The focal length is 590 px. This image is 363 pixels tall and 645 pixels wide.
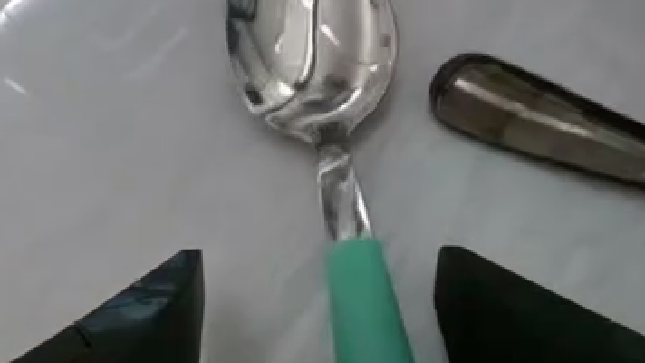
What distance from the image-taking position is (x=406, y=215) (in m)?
0.114

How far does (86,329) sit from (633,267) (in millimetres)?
90

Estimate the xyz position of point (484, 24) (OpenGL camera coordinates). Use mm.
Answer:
(35, 34, -132)

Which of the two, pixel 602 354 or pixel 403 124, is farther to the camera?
pixel 403 124

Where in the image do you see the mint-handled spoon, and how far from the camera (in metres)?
[312,35], 0.121 metres

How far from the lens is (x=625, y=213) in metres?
0.111

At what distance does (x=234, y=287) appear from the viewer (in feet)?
0.363

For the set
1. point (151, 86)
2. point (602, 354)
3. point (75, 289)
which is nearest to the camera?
point (602, 354)

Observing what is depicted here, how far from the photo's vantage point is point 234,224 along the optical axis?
0.117m

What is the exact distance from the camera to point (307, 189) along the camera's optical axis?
118 mm

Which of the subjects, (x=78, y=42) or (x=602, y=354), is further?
(x=78, y=42)

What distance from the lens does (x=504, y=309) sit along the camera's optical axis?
0.271ft

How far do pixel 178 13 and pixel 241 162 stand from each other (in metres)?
0.048

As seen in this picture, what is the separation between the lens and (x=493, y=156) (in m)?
0.118

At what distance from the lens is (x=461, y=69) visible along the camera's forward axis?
0.121 metres

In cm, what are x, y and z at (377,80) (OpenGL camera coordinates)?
(1.1, 2.0, -12.1)

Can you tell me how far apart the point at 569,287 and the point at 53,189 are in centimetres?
10.5

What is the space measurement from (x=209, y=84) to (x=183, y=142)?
16 mm
